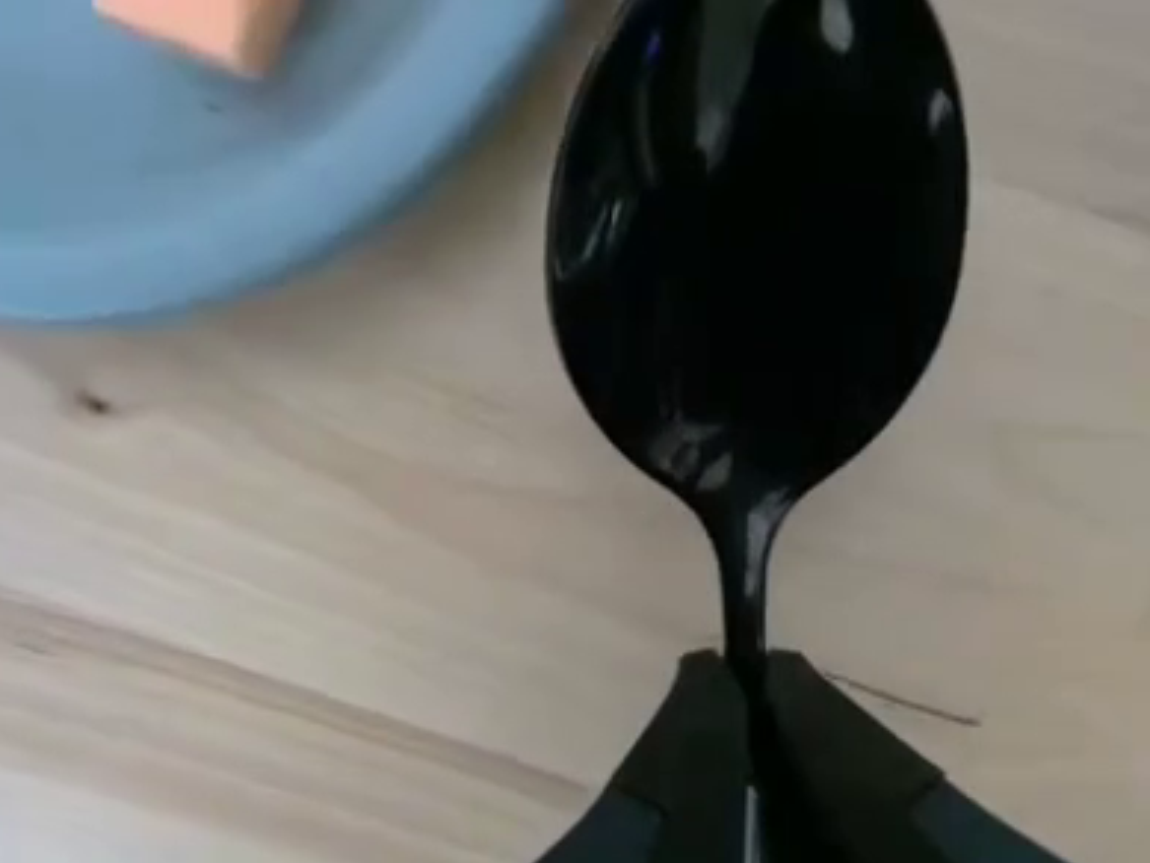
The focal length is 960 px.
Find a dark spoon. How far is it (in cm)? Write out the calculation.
Pixel: (761, 175)
Endpoints: (563, 347), (935, 347)
Size in pixels = 935 - 563 = 372 px
Actual size ≈ 3.6 cm
Depth = focal length * actual size / size in pixels = 960 * 3.6 / 372 = 9.3 cm
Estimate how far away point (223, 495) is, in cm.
12.7
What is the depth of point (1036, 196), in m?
0.116
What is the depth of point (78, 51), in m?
0.110
